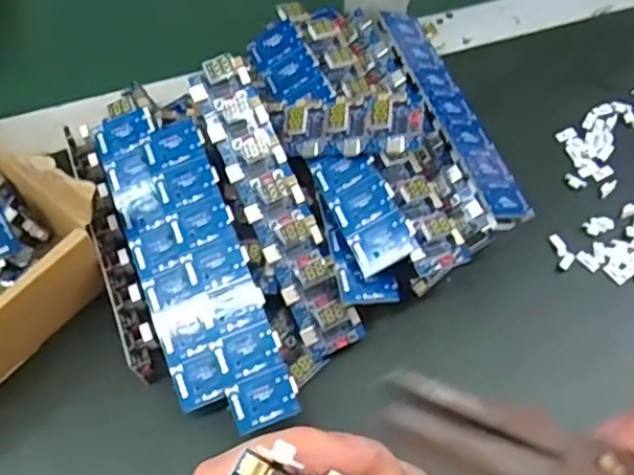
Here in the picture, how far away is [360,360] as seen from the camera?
1.054 feet

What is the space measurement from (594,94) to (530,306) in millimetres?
153

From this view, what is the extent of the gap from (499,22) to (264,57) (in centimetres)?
18.4

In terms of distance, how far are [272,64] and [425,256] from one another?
13.3cm

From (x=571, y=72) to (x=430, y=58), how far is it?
0.367 feet

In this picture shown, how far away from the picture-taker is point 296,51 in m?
0.346

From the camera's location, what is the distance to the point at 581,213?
36.2cm

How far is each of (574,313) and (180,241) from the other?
0.205 m

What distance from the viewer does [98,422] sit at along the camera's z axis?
1.007 ft

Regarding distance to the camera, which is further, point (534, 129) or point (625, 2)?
point (625, 2)

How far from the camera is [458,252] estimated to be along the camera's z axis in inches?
12.09

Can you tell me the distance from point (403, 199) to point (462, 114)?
70 mm

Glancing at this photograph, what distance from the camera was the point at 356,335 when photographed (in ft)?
1.034

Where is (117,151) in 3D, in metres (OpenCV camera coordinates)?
(-0.100, -0.043, 0.327)

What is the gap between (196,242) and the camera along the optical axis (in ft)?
1.004

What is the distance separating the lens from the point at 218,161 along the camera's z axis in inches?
12.41

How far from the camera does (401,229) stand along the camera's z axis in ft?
0.992

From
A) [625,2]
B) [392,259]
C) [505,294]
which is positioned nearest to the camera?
[392,259]

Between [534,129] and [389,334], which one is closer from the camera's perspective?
[389,334]

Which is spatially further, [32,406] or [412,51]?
[412,51]

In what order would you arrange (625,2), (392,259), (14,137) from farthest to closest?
(625,2), (14,137), (392,259)

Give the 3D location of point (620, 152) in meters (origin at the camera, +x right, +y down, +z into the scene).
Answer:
(0.177, -0.050, 0.382)

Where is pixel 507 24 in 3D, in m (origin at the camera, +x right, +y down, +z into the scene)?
(0.129, -0.143, 0.440)
